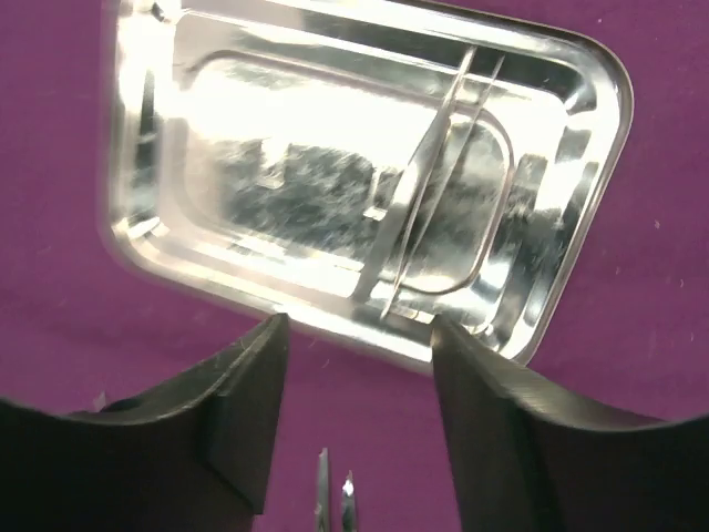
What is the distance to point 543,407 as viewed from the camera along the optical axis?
73 millimetres

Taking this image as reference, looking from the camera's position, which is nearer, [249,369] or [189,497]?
[189,497]

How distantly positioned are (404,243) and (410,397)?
0.09m

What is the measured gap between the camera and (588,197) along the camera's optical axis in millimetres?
194

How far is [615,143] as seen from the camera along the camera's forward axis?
0.19m

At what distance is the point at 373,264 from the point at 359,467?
13.1 cm

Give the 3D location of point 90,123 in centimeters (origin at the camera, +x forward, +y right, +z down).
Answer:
(24.5, -15.6, -8.5)

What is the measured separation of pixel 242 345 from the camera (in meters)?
0.11

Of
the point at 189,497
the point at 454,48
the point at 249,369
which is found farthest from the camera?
the point at 454,48

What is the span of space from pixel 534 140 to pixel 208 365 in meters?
0.17

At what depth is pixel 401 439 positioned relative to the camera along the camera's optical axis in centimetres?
25.5

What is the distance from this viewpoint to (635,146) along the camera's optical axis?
0.18m

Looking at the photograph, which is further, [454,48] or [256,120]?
[256,120]

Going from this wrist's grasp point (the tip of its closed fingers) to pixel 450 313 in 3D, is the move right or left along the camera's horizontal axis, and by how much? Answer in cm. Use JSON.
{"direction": "right", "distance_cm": 4.6}

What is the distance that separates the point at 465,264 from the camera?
8.48 inches

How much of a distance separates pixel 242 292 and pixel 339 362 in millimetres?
69

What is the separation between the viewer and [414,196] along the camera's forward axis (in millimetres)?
212

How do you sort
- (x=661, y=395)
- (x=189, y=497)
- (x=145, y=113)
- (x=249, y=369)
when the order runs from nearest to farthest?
(x=189, y=497)
(x=249, y=369)
(x=661, y=395)
(x=145, y=113)

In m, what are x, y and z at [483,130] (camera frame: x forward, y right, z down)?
(0.196, 0.054, -0.064)

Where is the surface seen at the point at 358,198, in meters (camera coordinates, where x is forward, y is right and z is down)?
(0.219, -0.003, -0.037)

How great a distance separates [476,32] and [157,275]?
21.4 cm

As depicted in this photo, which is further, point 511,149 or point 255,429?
point 511,149

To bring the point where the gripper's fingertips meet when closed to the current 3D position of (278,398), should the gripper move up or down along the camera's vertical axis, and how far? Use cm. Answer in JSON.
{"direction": "down", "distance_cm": 2.1}

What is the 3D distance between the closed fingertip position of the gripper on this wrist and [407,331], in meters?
0.09

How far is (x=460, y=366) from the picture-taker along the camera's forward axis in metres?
0.11

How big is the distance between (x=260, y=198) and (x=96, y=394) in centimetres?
19.8

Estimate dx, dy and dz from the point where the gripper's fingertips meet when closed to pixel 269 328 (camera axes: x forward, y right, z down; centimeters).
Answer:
(-2.1, -2.6, -0.2)
